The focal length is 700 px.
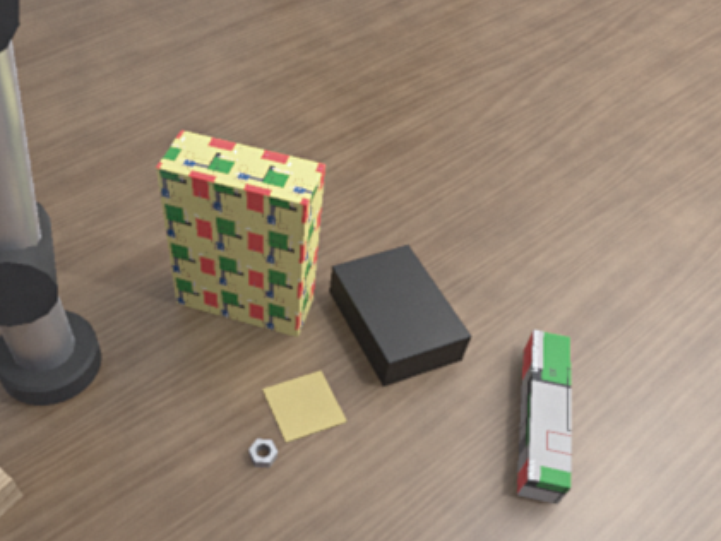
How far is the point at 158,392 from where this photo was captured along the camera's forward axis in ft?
2.46

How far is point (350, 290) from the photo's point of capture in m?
0.82

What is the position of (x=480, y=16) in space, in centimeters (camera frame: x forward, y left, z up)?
(136.8, -21.5, 46.2)

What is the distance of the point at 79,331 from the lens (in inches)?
29.64

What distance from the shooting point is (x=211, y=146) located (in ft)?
2.34

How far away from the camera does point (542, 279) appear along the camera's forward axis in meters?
0.93

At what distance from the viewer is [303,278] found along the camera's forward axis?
76.2 centimetres

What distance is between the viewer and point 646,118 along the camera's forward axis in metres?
1.20

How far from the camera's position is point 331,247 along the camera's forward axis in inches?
36.65

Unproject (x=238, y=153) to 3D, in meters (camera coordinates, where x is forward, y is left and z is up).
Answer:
(0.711, 0.124, 0.117)
